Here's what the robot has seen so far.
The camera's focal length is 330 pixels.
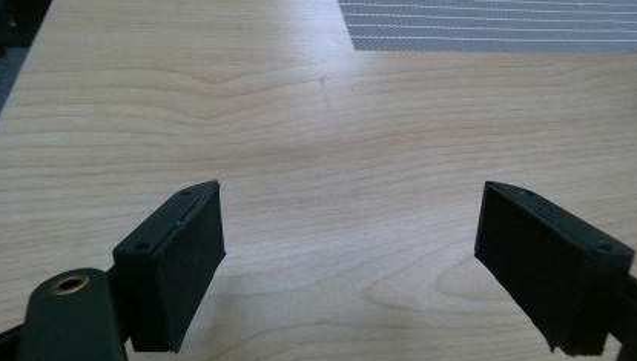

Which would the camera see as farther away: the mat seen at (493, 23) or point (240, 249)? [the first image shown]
The more distant is the mat seen at (493, 23).
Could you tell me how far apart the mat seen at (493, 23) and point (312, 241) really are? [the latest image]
The distance is about 21.8 cm.
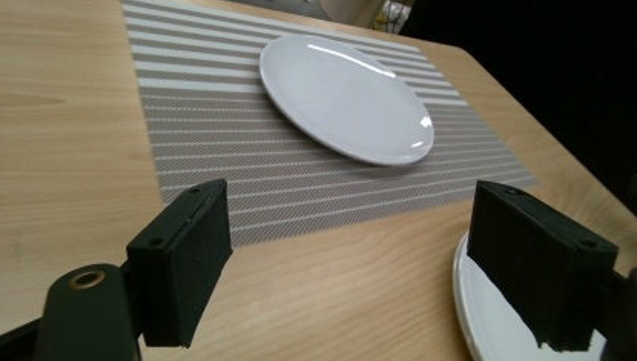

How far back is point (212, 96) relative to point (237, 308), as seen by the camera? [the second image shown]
By about 10.1 cm.
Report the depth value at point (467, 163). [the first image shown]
Approximately 16.5 cm.
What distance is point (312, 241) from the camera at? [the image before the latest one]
Estimated at 13.4 cm.
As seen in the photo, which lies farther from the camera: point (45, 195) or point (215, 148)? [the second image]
My answer is point (215, 148).
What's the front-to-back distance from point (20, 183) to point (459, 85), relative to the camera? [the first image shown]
Something like 6.4 cm.
